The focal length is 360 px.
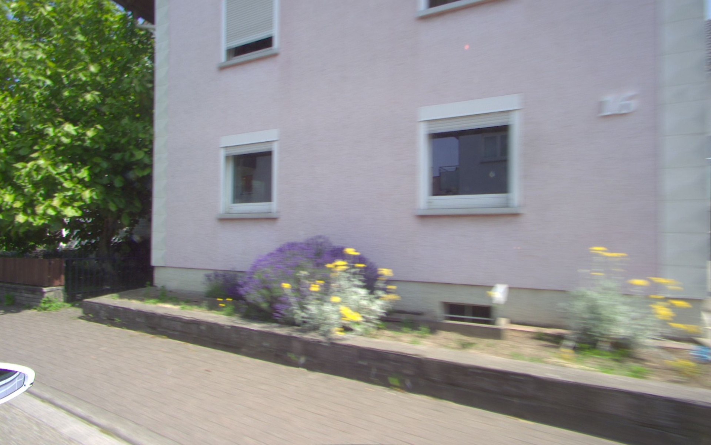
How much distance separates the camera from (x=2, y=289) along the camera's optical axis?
7680 millimetres

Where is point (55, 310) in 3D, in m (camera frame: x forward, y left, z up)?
(6.58, 5.43, -1.41)

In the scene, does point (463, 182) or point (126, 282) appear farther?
point (126, 282)

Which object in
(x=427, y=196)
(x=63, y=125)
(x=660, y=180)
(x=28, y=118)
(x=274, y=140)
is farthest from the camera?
(x=63, y=125)

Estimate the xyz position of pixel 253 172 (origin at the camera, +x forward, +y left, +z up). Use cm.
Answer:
(968, 274, 145)

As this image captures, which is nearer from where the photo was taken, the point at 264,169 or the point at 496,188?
the point at 496,188

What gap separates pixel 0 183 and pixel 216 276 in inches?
183

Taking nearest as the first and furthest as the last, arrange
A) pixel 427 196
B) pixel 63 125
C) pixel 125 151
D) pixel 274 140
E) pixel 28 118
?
1. pixel 427 196
2. pixel 274 140
3. pixel 28 118
4. pixel 63 125
5. pixel 125 151

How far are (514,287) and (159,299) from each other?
592 cm

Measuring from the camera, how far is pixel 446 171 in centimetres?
839

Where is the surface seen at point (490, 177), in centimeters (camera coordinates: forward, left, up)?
(796, -295, 109)

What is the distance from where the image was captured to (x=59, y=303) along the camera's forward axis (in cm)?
686

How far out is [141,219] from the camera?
14218 millimetres

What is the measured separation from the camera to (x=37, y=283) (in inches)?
280

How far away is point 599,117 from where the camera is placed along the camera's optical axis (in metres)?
4.18

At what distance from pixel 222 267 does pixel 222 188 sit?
138 centimetres

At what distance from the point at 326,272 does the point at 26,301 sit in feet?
21.8

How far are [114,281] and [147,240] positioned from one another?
4670 mm

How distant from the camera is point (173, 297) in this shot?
6.64 meters

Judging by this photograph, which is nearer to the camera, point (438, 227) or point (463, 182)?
point (438, 227)

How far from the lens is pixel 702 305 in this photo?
3.76 metres

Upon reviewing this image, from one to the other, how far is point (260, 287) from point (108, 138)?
5080mm

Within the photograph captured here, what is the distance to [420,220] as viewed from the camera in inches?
197
